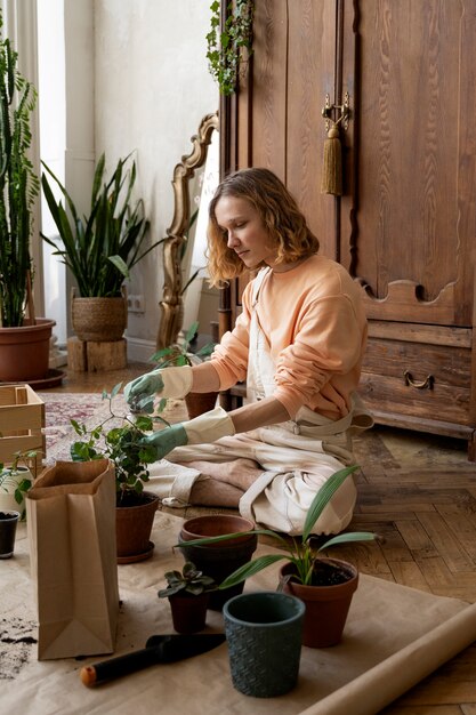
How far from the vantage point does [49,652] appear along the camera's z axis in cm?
157

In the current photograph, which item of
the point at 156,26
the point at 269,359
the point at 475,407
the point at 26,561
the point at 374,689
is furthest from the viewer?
the point at 156,26

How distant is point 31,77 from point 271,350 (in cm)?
321

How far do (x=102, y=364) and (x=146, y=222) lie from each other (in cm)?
89

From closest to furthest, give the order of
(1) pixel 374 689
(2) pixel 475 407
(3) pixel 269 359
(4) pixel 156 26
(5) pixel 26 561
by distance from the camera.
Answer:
(1) pixel 374 689 → (5) pixel 26 561 → (3) pixel 269 359 → (2) pixel 475 407 → (4) pixel 156 26

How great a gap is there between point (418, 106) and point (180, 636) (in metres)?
2.21

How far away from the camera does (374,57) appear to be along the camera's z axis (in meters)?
3.28

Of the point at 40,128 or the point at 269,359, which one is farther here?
the point at 40,128

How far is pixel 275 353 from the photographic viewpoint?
98.9 inches

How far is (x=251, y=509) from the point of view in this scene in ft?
7.78

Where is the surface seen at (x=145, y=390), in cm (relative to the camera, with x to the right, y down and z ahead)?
(-25, 9, 243)

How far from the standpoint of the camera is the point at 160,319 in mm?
5281

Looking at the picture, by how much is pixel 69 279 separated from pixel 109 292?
22.8 inches

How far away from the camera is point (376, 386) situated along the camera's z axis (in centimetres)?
341

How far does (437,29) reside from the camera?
3096 mm

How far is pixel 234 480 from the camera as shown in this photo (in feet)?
8.34

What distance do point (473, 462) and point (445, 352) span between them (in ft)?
1.29

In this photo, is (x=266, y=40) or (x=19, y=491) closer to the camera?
(x=19, y=491)

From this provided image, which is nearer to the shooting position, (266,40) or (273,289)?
(273,289)

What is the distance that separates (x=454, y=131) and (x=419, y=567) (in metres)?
1.62

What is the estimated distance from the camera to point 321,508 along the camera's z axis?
1623mm

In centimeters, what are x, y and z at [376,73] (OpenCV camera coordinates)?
(50, -103, 329)

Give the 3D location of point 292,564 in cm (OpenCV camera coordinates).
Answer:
(10, 38, 165)
